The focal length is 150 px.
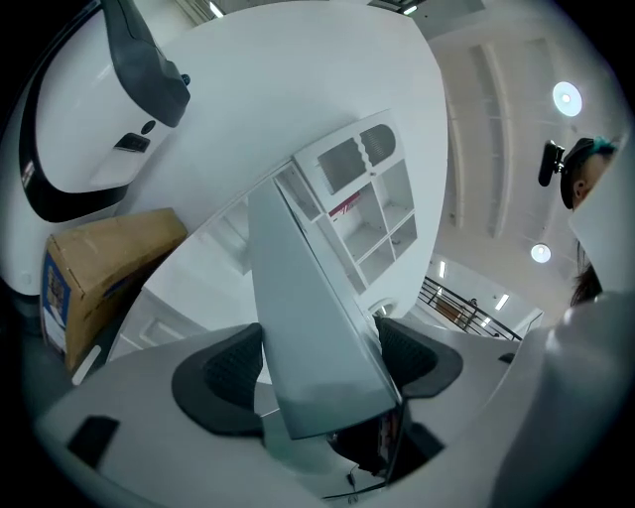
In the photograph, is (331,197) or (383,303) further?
(383,303)

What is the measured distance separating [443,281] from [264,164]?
247.49 inches

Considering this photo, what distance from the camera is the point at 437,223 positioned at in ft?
5.734

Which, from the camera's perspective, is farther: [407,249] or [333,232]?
[407,249]

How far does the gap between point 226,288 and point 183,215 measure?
0.478m

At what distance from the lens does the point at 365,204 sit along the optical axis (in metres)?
0.942

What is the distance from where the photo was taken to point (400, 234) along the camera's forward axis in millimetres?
1200

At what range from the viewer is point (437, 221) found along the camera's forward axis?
5.703 ft

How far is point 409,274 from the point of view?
1.841 metres

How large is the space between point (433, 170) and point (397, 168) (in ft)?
3.129

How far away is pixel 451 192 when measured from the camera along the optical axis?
350.6 cm

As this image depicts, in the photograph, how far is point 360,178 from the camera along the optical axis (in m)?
0.693

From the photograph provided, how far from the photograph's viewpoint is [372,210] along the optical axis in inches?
36.41

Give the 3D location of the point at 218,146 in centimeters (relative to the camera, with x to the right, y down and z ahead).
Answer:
(-49.0, -52.3, 56.2)

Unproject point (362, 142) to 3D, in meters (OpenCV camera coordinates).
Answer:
(0.224, -0.562, 0.644)

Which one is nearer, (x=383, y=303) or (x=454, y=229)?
(x=383, y=303)

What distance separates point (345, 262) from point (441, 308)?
466.9 cm

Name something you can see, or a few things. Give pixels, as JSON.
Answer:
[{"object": "board", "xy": [308, 326]}]
